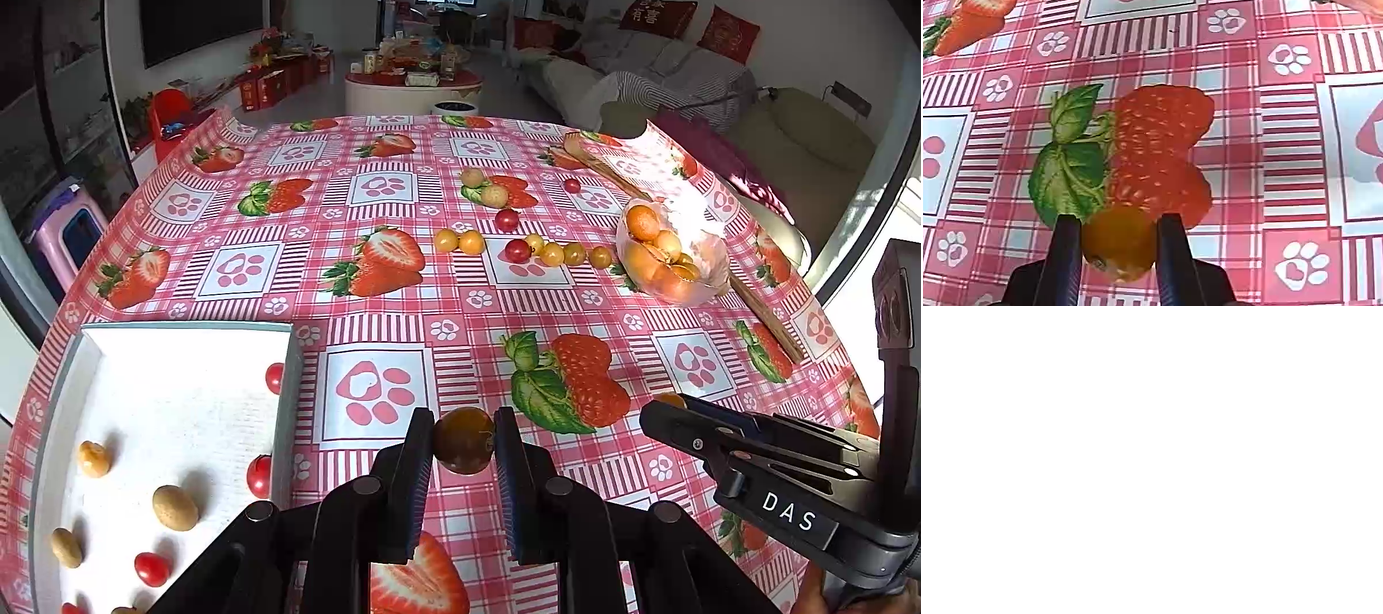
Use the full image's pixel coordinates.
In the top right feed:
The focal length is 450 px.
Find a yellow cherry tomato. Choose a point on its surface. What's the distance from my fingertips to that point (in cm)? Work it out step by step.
Where the fingertips would meet: at (1119, 240), depth ≈ 12.9 cm
Yellow cherry tomato: at (1120, 243), depth ≈ 11.1 cm
Ahead = object depth − fingertip depth = 11.1 − 12.9 = -1.8 cm
Right of the fingertips ≈ 0.0 cm
Down from the fingertips ≈ -0.4 cm
Straight-line distance = √(ahead² + right² + down²) = √((-1.8)² + 0.0² + (-0.4)²) = 1.8 cm
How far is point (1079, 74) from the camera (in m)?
0.234
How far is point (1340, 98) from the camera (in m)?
0.176
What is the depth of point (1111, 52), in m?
0.235
